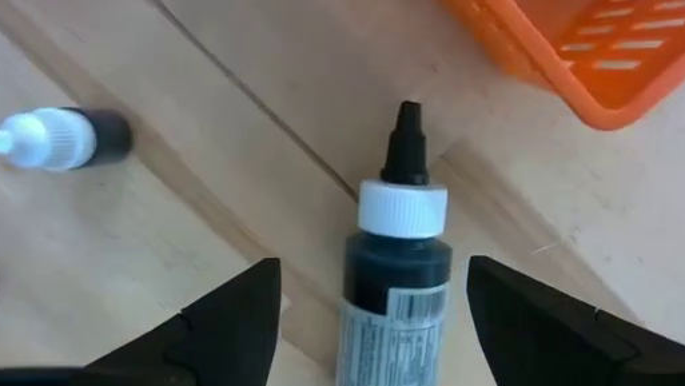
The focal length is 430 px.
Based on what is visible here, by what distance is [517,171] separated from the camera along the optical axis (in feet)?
0.508

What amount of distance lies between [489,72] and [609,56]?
0.042 metres

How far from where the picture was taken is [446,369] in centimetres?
16.8

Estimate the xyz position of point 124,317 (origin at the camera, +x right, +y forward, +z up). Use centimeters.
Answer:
(-8.4, 16.6, -4.8)

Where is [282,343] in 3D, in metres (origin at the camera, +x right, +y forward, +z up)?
(-0.023, 0.167, -0.059)

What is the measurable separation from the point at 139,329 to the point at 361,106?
12.0cm

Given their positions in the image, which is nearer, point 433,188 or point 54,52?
point 433,188

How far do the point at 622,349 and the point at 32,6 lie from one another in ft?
0.624

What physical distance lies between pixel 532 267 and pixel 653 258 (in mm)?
45

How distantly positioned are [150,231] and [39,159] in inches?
2.00

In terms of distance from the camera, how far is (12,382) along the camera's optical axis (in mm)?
32

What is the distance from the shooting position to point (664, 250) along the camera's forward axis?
0.159 m

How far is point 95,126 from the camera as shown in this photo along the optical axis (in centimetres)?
13.2

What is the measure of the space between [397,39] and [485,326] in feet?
0.321

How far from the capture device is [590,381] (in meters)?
0.063

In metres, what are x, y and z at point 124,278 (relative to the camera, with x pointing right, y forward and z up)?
(-0.083, 0.163, -0.033)

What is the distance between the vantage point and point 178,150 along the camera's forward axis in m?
0.155

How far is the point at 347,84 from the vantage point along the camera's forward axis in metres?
0.151

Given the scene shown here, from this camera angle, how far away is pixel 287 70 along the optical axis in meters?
0.150

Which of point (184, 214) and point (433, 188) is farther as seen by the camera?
point (184, 214)
